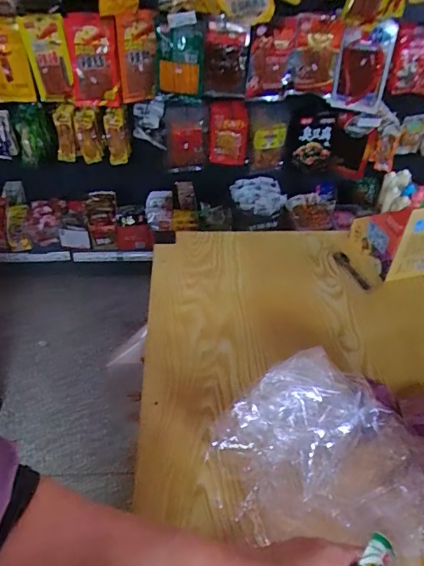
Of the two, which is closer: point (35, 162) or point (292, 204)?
point (35, 162)

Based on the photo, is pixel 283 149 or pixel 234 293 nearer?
pixel 234 293

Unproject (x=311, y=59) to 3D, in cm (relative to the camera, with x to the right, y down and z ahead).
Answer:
(35.8, -80.0, 158.4)

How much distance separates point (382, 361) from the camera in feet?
3.394

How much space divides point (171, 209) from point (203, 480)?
1564 millimetres

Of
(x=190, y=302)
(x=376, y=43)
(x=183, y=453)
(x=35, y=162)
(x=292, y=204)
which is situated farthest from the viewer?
(x=292, y=204)

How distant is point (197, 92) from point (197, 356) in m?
1.270

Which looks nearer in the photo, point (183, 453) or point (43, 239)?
point (183, 453)

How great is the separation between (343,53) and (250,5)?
395 mm

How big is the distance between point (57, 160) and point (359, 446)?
5.168 ft

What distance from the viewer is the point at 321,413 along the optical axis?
49.2 centimetres

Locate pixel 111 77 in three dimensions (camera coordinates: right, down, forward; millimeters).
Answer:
(-336, -688, 1479)

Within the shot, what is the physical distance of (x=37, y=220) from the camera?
184.6 centimetres

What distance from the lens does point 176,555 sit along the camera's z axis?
0.316 metres

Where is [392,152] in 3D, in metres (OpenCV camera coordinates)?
(0.745, -0.538, 1.819)

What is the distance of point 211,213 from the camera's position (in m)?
1.947

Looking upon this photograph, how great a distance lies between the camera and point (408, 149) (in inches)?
72.46

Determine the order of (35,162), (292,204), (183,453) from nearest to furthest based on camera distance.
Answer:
(183,453), (35,162), (292,204)

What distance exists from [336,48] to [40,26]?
1.020 metres

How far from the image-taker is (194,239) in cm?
87.3

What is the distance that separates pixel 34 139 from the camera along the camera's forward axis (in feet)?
5.466

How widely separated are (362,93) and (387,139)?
0.249 metres

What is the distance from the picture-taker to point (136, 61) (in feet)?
4.976
